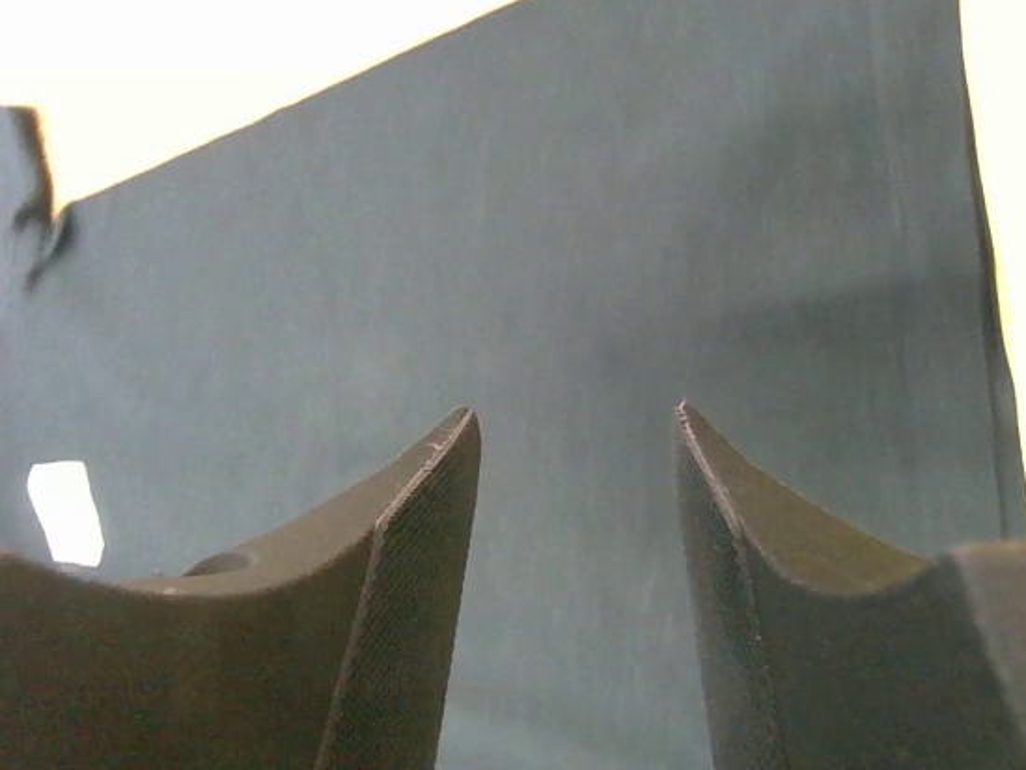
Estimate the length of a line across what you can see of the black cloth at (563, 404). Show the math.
Physical size: about 23.2 cm
Edge pixels: (404, 54), (702, 707)
Apparent size = sqrt((702 - 404)^2 + (707 - 54)^2) = 718 px
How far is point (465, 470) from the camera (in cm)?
13.2
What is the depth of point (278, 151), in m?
0.28
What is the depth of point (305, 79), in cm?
26.3
